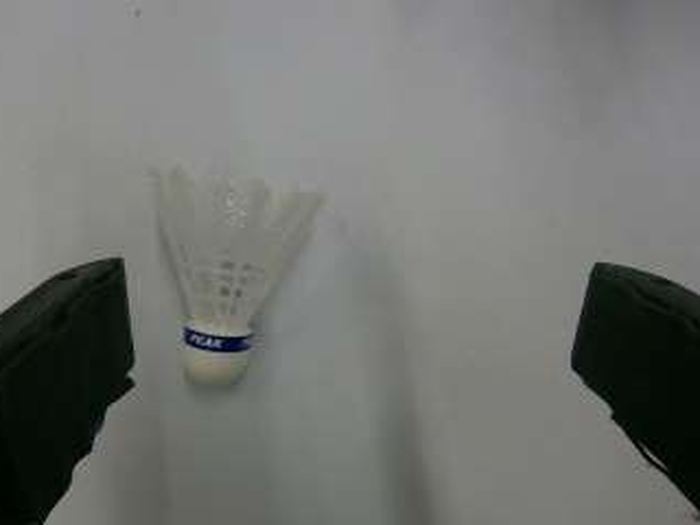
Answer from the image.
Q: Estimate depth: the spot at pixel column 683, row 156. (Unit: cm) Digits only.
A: 19.6
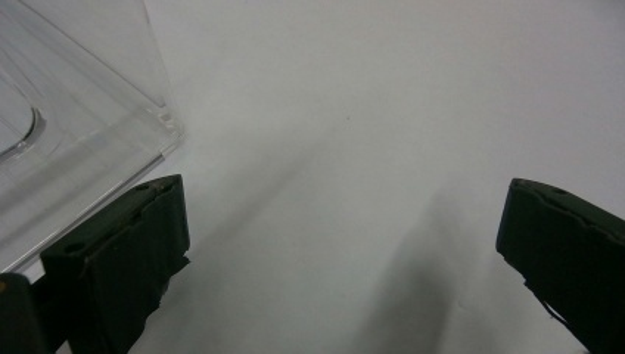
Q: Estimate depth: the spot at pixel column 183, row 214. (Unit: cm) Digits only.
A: 8.4
